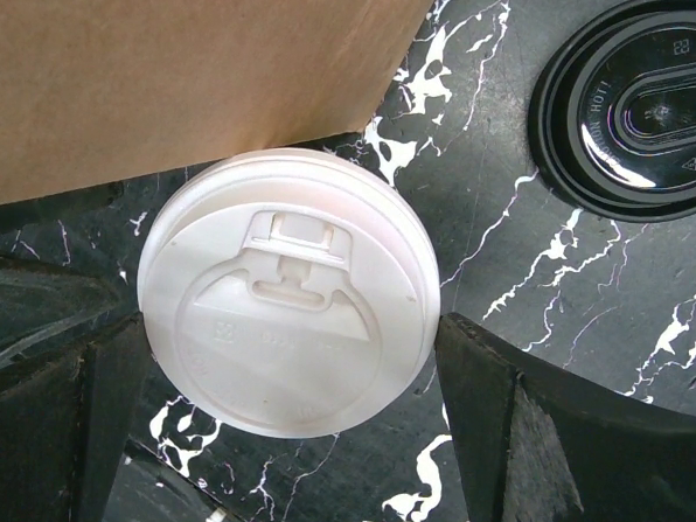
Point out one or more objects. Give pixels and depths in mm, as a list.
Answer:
- round white sip lid (286,292): 137 mm
- tabletop (521,268): 251 mm

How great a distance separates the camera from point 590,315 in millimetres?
249

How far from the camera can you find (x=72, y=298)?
0.134 metres

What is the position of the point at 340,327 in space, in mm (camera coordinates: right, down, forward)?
(-2, 18, 137)

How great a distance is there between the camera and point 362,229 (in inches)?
4.96

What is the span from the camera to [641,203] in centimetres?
22.3

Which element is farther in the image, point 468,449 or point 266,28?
point 468,449

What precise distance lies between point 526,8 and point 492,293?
13.1 cm

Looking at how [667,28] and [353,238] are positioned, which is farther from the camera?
[667,28]

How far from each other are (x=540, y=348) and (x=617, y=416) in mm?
193

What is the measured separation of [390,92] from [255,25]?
160 millimetres

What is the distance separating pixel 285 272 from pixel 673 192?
6.36 inches

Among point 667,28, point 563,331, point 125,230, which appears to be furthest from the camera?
point 125,230

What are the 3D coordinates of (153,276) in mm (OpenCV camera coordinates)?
(-53, 4, 136)

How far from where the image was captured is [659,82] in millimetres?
198

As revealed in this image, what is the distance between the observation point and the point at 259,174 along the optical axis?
0.129 meters

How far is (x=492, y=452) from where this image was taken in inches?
4.18

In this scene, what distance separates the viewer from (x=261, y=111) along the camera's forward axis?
0.128 metres
